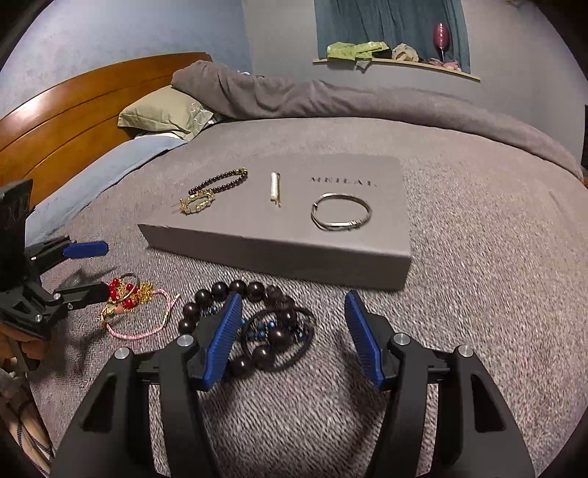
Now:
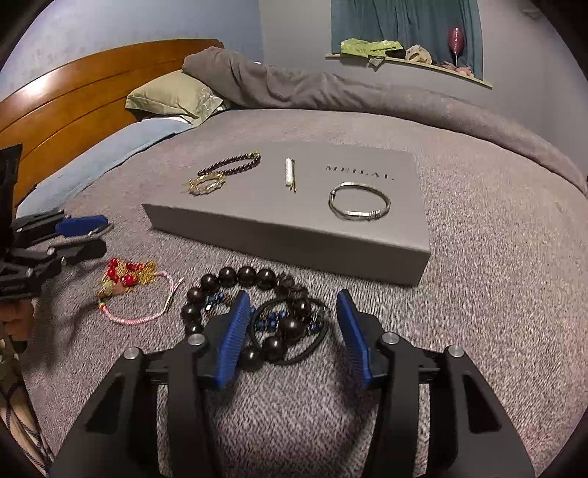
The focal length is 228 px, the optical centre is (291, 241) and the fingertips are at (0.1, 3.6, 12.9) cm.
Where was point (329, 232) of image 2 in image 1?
[311, 244]
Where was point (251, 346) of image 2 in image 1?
[243, 355]
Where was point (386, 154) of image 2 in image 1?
[370, 161]
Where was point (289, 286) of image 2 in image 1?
[277, 298]
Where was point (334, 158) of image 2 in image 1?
[318, 169]
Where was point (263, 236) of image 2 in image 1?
[251, 251]
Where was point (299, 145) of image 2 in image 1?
[285, 158]
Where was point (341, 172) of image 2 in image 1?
[324, 183]
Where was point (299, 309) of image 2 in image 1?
[285, 319]
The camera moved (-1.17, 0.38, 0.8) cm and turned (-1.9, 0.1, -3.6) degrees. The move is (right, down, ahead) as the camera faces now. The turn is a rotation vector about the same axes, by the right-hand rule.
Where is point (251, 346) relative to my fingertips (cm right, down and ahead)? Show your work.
Match in image 1: (243, 355)
Lens distortion: too large to triangulate
Depth ≈ 11.5 cm
Right of the camera ≈ -2.2 cm
Down from the camera ≈ 5.8 cm
Offset = (right, down, depth) - fingertips = (-2.2, 5.8, 11.5) - (0.1, 3.6, 12.9) = (-2.3, 2.2, -1.4) cm
Between the fingers? maybe
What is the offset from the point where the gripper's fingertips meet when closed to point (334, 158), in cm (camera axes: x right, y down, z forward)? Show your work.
Match in image 1: (318, 169)
Lens distortion: too large to triangulate
Depth ≈ 23.3 cm
Right of the camera ≈ 4.7 cm
Down from the camera ≈ -9.1 cm
Offset = (right, down, depth) - fingertips = (4.7, -9.1, 23.3) - (0.1, 3.6, 12.9) = (4.6, -12.7, 10.4) cm
Between the fingers? no
